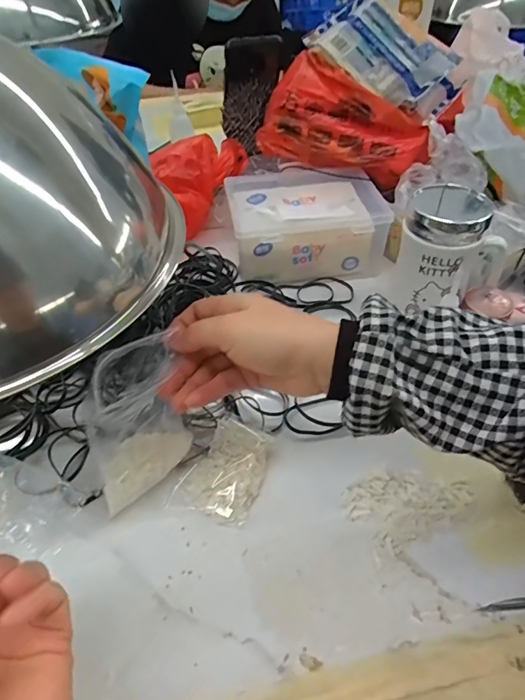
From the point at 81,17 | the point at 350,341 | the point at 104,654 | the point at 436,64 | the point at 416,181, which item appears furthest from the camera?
the point at 81,17

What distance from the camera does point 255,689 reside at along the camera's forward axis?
11.22 inches

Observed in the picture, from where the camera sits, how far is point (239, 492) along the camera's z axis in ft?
1.200

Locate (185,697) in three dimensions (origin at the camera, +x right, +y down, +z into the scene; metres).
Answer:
(-0.047, 0.213, 0.283)

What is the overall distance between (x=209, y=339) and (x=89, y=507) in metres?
0.182

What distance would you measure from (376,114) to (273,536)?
47.6cm

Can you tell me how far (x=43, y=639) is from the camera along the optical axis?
0.224m

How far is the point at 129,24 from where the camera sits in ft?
4.263

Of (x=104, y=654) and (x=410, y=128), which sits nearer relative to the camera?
(x=104, y=654)

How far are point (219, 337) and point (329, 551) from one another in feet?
0.601

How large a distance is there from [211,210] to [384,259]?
243 mm

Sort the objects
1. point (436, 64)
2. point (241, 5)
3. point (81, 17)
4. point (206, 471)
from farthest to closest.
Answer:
point (241, 5), point (81, 17), point (436, 64), point (206, 471)

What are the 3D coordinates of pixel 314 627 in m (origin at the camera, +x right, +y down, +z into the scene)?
(0.035, 0.185, 0.308)

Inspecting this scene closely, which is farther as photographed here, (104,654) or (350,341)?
(104,654)

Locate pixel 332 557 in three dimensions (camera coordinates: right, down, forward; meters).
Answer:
(0.052, 0.154, 0.342)

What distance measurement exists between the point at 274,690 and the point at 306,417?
0.202 metres

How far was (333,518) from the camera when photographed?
1.188 feet

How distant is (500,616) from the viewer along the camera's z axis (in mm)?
311

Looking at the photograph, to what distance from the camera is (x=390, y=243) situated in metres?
0.580

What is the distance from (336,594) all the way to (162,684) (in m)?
0.125

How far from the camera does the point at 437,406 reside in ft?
0.885

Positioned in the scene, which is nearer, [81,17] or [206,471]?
[206,471]

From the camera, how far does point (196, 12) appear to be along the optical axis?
45.48 inches
